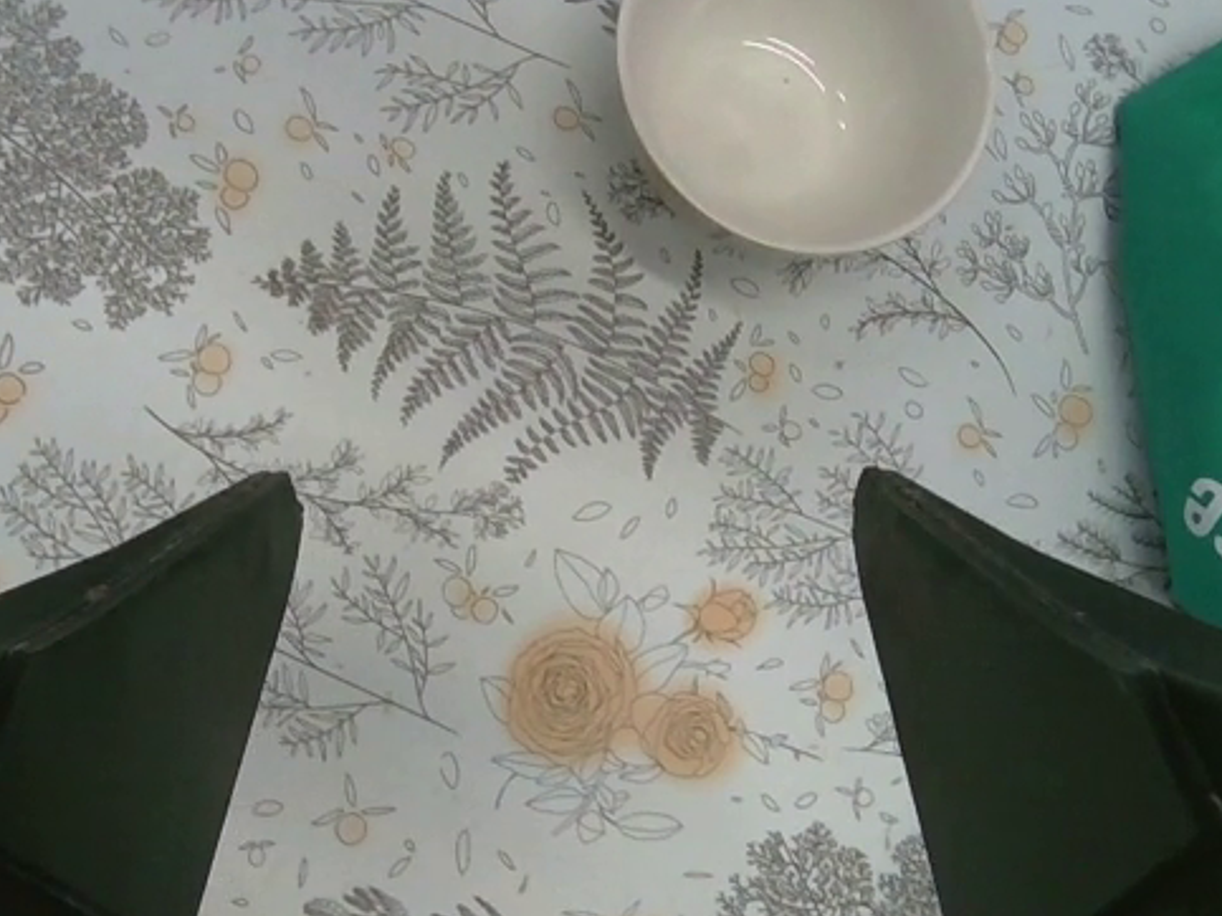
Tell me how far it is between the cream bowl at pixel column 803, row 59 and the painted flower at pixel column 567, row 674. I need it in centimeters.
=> Approximately 22.4 centimeters.
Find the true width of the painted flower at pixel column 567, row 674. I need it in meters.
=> Approximately 0.039 meters.
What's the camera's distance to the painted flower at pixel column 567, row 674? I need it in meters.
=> Approximately 0.313 meters.
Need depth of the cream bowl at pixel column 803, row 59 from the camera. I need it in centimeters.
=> Approximately 35.0 centimeters.
